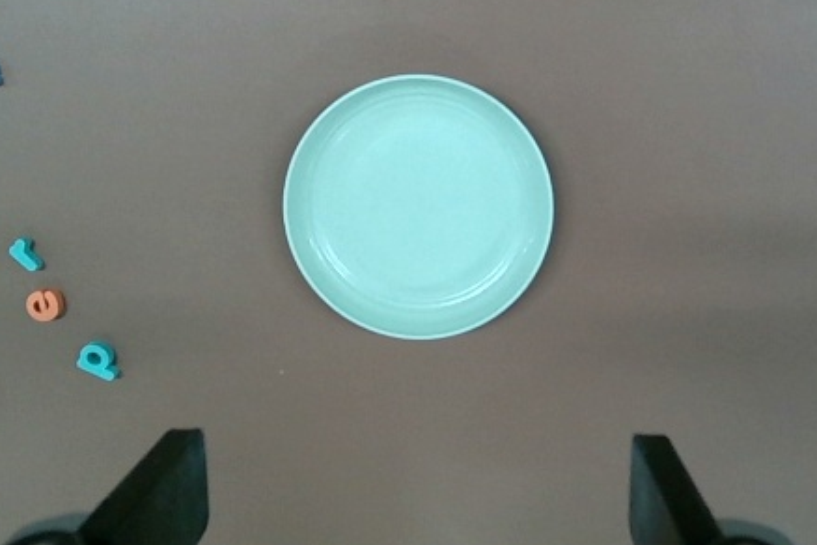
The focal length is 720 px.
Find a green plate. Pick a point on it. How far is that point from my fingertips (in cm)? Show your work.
Where the fingertips would meet: pixel (425, 450), depth ≈ 16.4 cm
Green plate: pixel (420, 204), depth ≈ 55.1 cm
Forward = object depth − fingertip depth = 55.1 − 16.4 = 38.7 cm
Right of the fingertips ≈ -2.9 cm
Down from the fingertips ≈ -4.7 cm
Distance = √(forward² + right² + down²) = √(38.7² + (-2.9)² + (-4.7)²) = 39.1 cm
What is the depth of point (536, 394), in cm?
58.1
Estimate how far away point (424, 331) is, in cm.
55.4
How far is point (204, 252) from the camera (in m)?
0.57
